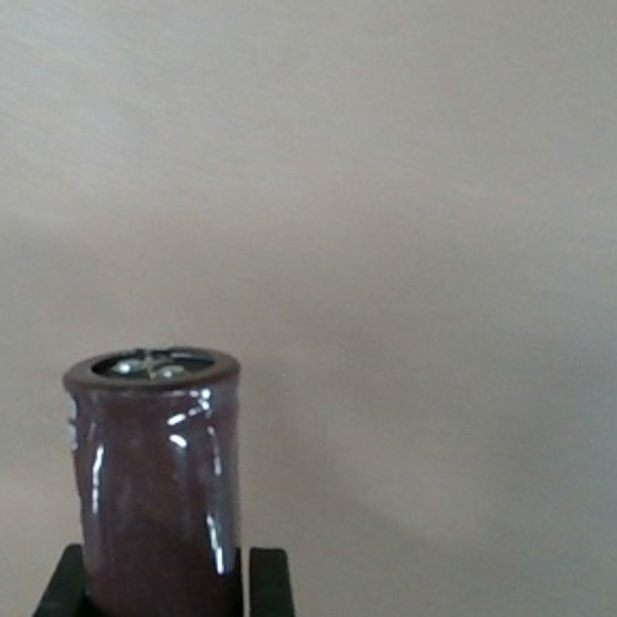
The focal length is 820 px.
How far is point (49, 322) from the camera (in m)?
0.21
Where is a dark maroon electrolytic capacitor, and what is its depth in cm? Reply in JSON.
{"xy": [155, 410], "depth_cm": 12.8}
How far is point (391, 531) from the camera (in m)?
0.22
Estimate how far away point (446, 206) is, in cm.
20.1
